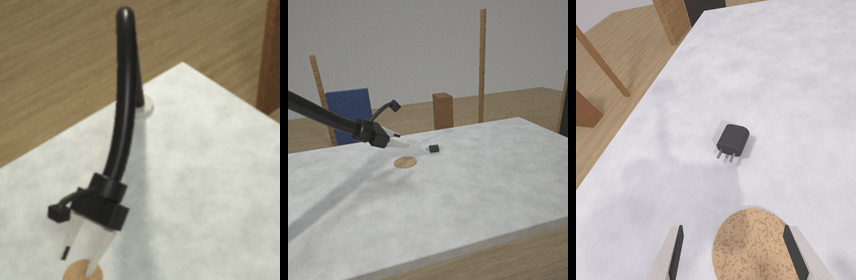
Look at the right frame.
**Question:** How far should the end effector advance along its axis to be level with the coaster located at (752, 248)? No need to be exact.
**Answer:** 0.03 m.

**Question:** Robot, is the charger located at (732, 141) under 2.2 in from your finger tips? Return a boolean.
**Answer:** false

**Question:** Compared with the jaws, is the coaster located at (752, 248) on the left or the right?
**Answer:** Should be right.

